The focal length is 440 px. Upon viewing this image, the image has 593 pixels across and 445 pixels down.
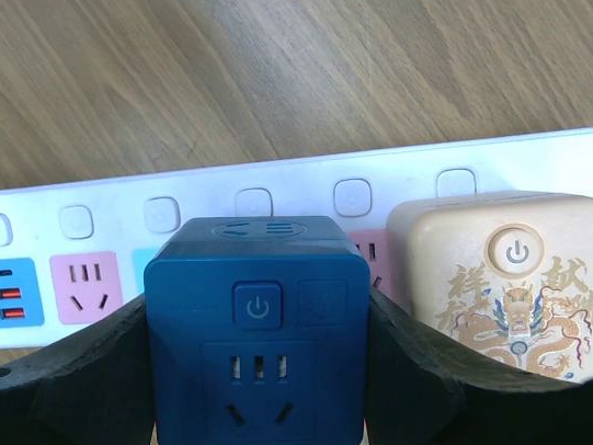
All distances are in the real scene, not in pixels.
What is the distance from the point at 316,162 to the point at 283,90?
0.05m

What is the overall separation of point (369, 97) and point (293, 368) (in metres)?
0.14

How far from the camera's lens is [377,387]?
0.355 feet

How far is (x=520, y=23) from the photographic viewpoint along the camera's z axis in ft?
0.63

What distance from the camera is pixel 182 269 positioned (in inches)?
4.32

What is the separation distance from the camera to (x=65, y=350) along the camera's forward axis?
0.09m

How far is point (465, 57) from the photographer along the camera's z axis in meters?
0.20

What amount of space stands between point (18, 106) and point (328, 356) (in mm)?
210

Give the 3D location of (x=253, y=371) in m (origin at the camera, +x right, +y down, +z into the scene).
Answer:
(-0.011, 0.039, 0.113)

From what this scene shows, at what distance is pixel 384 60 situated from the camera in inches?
7.85

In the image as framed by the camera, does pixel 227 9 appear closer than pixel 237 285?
No

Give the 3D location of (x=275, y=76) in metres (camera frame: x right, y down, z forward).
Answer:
(-0.010, -0.069, 0.205)

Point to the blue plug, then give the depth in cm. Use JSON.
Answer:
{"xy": [257, 347], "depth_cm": 11.2}

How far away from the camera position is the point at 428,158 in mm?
173

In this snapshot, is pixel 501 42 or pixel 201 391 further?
pixel 501 42

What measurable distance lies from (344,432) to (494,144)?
0.12m

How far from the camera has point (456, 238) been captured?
0.394 ft
